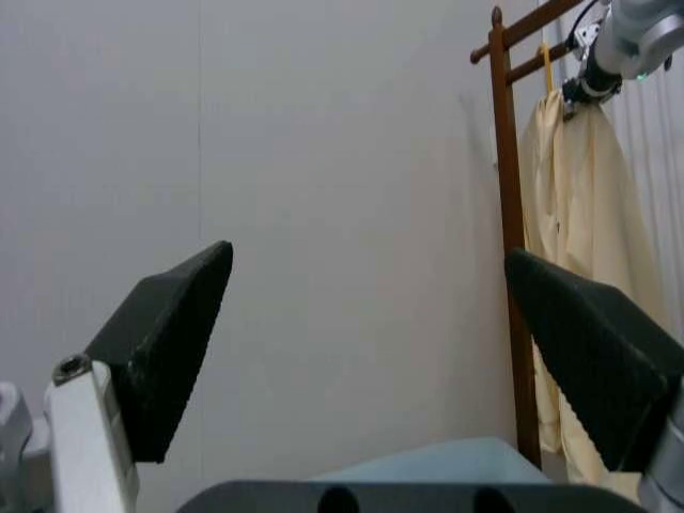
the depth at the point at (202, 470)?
60.6 cm
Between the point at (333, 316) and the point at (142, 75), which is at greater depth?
the point at (333, 316)
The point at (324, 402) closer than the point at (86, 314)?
no
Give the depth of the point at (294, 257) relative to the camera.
68.7 cm
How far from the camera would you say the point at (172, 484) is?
58.3 cm
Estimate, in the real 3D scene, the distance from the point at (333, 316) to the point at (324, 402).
13.0 cm
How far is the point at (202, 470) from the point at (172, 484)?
4.9 cm
